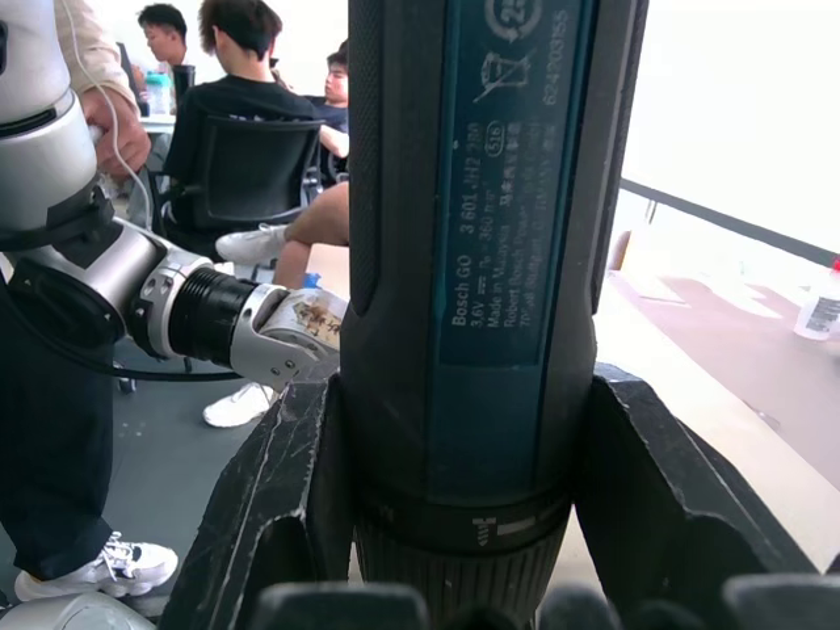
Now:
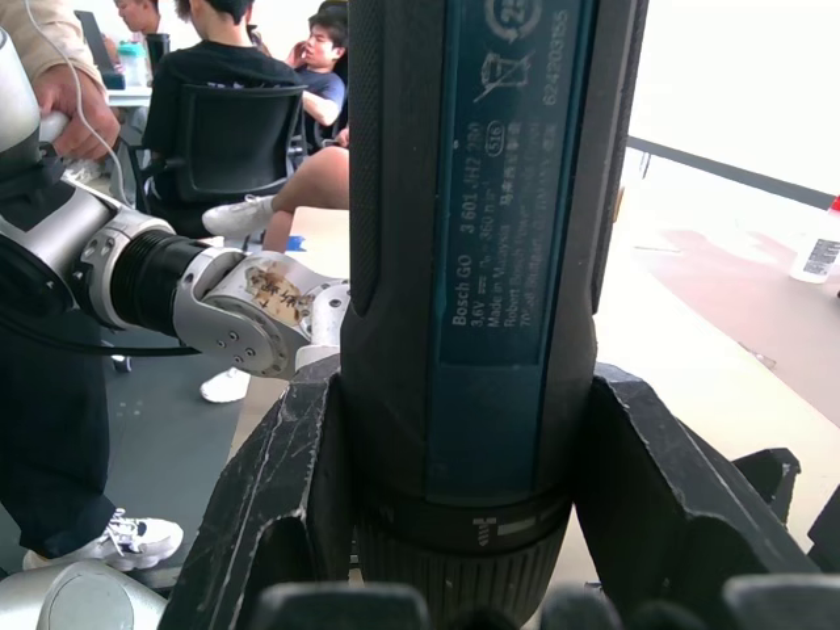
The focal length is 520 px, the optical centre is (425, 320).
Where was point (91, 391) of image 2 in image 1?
[99, 413]
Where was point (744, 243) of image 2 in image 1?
[748, 297]
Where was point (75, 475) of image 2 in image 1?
[76, 497]
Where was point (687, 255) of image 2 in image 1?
[692, 307]
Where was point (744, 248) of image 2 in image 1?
[748, 302]
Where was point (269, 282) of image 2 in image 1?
moved
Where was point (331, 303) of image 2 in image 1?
hidden
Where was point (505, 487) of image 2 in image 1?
on the gripper
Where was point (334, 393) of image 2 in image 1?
on the gripper
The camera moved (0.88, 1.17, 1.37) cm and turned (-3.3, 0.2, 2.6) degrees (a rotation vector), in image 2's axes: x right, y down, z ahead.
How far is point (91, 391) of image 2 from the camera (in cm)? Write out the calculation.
Match in image 1: (99, 413)
Lens distortion: small
With the camera's turn undone = (99, 413) rotated by (3.3, -0.2, -2.6) degrees = (103, 397)
Disparity in x = 103 - 91 = 12 px
Pixels from centre = 103 - 425 = -322 px
Depth = (focal length · move right - pixels from centre · move ahead) / disparity = (520 · 0.88 - (-322) · 1.37) / 12 = (457.6 - (-441.14)) / 12 = 898.74 / 12 = 74.9 cm
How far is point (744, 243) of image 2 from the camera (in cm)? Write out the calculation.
Match in image 1: (748, 297)
Lens distortion: small
With the camera's turn undone = (748, 297) rotated by (3.3, -0.2, -2.6) degrees = (745, 252)
Disparity in y = 252 - 243 = 9 px, too small to triangulate
Estimated depth ≈ 71.1 cm
